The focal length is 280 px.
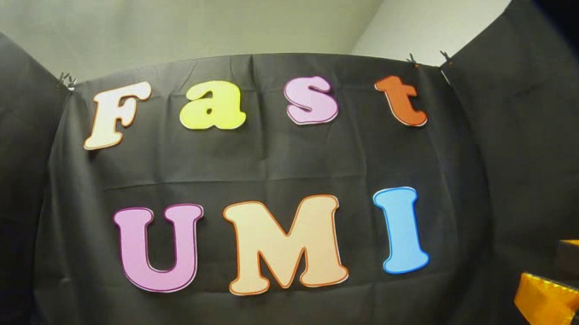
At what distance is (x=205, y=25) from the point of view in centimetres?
201.2

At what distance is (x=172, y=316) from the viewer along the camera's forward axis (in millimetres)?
620

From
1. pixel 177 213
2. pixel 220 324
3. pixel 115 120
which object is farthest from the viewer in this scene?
pixel 115 120

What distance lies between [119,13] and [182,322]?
2.40m

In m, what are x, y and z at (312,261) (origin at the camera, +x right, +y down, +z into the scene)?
(0.079, 0.317, 0.735)

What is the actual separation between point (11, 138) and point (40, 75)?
0.39 metres

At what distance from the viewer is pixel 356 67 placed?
3.711ft

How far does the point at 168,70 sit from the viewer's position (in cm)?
108.1

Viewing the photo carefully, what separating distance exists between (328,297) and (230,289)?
290 mm

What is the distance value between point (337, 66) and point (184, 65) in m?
0.68

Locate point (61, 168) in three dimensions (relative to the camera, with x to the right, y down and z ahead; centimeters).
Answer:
(-91.7, -1.5, 81.8)

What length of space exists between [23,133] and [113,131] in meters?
0.38

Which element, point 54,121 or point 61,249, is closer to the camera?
point 61,249

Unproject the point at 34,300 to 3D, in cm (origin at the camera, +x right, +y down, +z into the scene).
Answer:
(-93.6, 56.9, 53.9)

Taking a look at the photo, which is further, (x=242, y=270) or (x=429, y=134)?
(x=429, y=134)

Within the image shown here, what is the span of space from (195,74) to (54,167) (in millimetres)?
764

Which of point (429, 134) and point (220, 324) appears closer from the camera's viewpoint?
point (220, 324)

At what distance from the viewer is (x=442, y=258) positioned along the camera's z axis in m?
0.71

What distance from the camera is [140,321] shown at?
599mm

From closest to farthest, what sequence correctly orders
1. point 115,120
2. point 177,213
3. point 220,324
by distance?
point 220,324
point 177,213
point 115,120

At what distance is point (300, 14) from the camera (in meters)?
2.08

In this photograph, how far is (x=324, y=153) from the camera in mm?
906

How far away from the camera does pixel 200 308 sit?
643 millimetres
